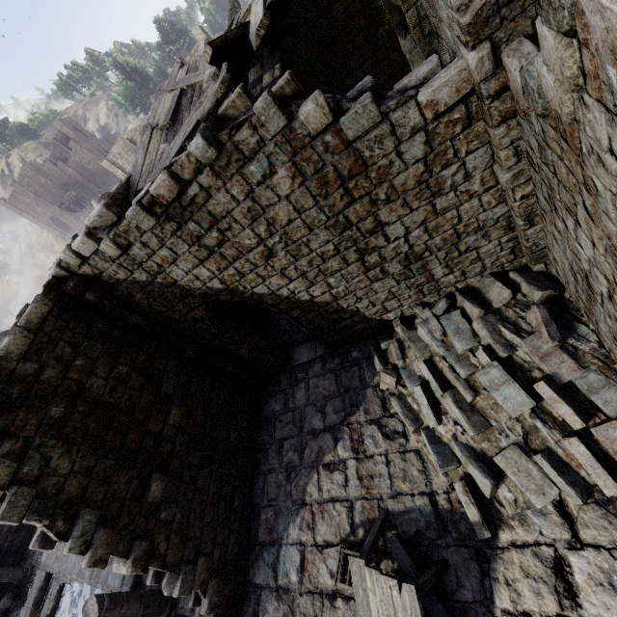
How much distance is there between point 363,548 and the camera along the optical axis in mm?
5973

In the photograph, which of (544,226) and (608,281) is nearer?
(608,281)

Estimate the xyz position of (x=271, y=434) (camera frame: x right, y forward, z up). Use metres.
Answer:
(-1.18, 9.78, -3.99)

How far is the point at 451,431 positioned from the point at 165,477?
21.7 feet

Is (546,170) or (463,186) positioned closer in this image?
(546,170)

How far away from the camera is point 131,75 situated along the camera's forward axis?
69750mm

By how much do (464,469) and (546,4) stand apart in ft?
21.4

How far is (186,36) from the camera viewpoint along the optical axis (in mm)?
77812

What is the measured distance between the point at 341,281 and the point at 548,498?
531 centimetres

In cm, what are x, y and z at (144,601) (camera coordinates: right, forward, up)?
(-460, 864, -820)

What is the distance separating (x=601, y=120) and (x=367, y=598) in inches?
287

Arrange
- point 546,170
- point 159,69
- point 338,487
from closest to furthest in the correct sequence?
1. point 546,170
2. point 338,487
3. point 159,69

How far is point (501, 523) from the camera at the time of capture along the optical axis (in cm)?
532

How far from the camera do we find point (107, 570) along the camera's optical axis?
1153 cm

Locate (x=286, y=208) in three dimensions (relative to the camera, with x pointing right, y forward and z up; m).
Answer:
(-0.40, 5.63, 1.82)

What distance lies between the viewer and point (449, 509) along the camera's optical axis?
5.90m

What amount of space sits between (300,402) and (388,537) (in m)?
4.21

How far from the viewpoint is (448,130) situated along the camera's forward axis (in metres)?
4.52

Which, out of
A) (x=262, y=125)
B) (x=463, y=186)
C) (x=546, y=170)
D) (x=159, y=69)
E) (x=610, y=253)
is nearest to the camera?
(x=610, y=253)

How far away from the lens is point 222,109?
16.1 feet

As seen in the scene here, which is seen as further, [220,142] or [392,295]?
[392,295]

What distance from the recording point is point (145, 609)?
858cm

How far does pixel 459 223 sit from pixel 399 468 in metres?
5.31
